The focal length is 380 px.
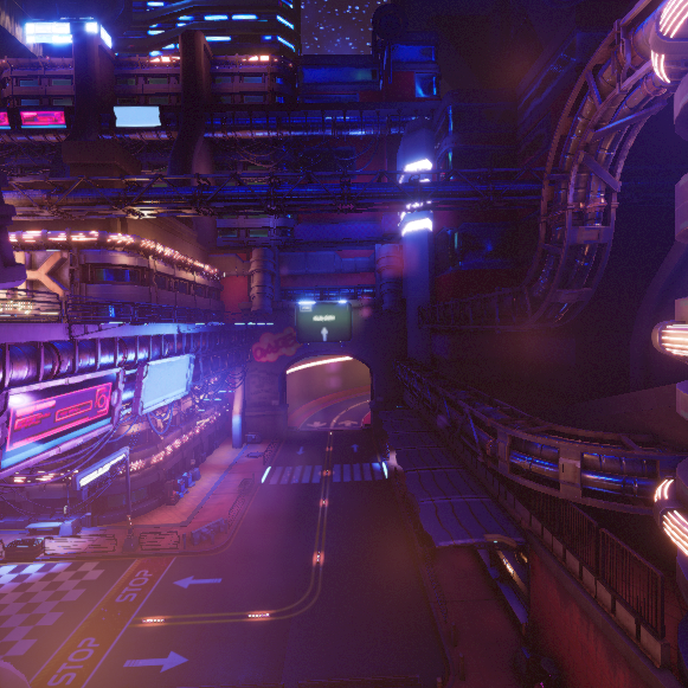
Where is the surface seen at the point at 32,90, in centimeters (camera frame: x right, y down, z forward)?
(-4853, -3960, 5923)

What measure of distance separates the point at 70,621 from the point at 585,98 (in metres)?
35.7

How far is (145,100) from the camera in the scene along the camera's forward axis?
196 feet

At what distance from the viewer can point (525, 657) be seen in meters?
16.2

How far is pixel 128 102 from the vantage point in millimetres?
60072

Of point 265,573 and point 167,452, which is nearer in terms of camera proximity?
point 265,573

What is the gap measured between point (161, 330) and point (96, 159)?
17648 millimetres

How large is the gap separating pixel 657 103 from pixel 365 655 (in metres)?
26.2

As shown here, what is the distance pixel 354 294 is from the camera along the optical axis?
5404 centimetres

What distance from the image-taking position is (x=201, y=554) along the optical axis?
26719 mm

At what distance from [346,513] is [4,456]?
24041 mm

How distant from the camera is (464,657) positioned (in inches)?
691

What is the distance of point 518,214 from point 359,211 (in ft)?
76.3

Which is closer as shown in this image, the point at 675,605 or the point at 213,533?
the point at 675,605

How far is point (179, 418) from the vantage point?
3951 centimetres

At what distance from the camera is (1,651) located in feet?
63.6

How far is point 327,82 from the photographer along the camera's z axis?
60.7m

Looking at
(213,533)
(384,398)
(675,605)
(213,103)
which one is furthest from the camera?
(213,103)

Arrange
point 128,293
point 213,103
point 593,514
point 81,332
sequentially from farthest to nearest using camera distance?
point 213,103 → point 128,293 → point 593,514 → point 81,332

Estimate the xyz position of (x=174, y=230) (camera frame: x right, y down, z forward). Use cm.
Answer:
(-1858, -1255, 4180)

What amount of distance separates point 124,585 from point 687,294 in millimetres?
35484

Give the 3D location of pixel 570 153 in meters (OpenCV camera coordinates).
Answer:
(10.12, -8.53, 16.52)

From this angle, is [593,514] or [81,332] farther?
[593,514]
